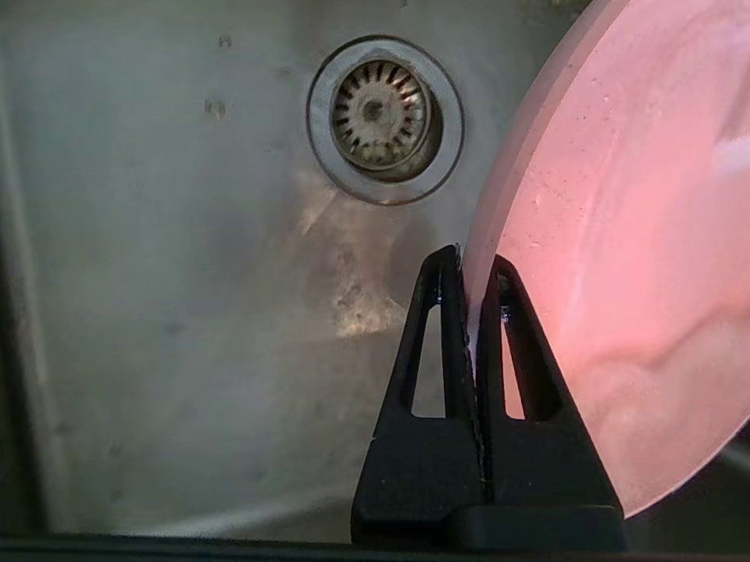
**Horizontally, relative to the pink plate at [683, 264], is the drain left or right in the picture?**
left

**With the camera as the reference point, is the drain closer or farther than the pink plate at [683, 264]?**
farther

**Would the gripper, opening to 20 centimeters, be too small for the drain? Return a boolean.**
false

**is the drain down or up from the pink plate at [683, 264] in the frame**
up

